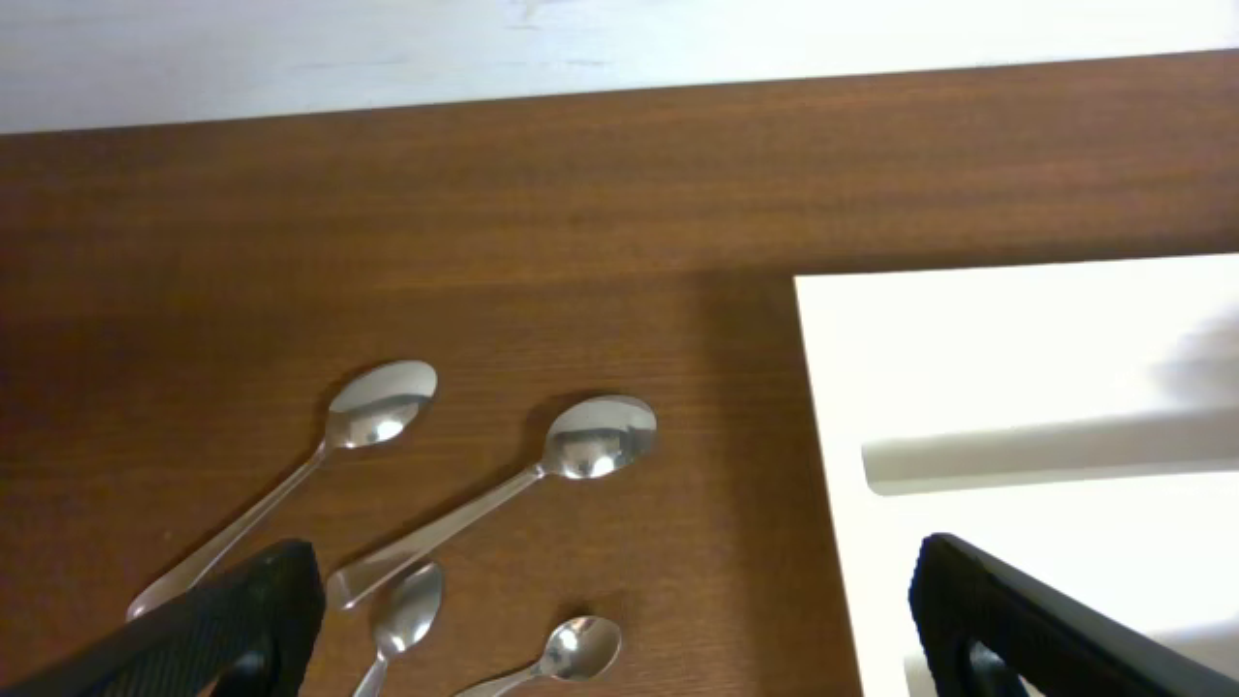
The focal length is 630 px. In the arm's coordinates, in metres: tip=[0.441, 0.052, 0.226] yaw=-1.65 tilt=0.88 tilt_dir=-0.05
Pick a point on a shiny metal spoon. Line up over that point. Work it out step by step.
Shiny metal spoon: at (411, 608)
Spot straight below the gripper: (630, 613)
Error right in the picture ≈ -0.107 m
Error up in the picture ≈ 0.001 m
Picture right, in the arm's axes = (cos(yaw), sin(yaw)) = (cos(-1.65), sin(-1.65)) = (-0.079, -0.997)
Picture up, in the arm's axes = (-sin(yaw), cos(yaw)) = (0.997, -0.079)
Move = error right × picture right + error up × picture up = -0.107 × (-0.079, -0.997) + 0.001 × (0.997, -0.079) = (0.009, 0.107) m
Target = tip + move = (0.441, 0.052) + (0.009, 0.107) = (0.450, 0.159) m
Length of the move = √(0.009² + 0.107²) = 0.107 m
Lined up already (within 0.02 m)? 0.107 ≥ 0.02, so no
